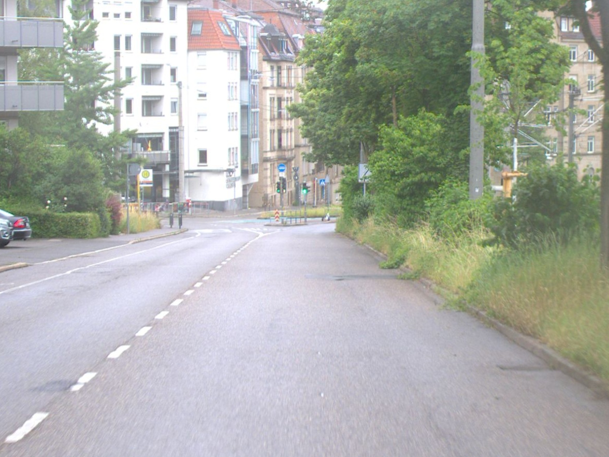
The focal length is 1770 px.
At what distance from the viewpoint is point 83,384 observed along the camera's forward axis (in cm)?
1421

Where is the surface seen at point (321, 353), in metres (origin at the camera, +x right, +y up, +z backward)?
(0.18, -1.24, -17.78)

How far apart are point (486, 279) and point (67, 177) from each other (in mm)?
49888

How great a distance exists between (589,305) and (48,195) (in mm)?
57528

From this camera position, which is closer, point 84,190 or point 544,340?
point 544,340

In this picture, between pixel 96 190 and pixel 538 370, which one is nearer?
pixel 538 370

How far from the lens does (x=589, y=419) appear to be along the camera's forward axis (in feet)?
41.3

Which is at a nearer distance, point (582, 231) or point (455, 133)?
point (582, 231)

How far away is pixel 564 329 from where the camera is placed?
726 inches

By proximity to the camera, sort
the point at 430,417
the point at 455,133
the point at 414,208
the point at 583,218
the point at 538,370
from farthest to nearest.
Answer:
1. the point at 414,208
2. the point at 455,133
3. the point at 583,218
4. the point at 538,370
5. the point at 430,417

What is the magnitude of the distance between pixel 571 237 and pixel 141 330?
6.84 metres

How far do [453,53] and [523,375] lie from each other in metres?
25.9

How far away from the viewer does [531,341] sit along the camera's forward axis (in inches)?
775

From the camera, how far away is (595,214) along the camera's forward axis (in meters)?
24.0

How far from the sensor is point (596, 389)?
48.7ft

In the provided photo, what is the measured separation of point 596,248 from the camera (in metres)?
22.8

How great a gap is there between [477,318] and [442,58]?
54.8 ft

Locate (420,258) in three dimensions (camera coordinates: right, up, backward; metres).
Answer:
(2.73, -0.70, -41.81)

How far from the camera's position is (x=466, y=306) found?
84.9 ft

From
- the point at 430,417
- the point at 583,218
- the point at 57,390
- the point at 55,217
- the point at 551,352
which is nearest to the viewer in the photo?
the point at 430,417

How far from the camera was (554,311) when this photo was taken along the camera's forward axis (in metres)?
19.3

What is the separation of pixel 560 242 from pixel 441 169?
68.6 ft

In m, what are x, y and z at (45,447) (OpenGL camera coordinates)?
(-1.56, -1.31, -10.68)
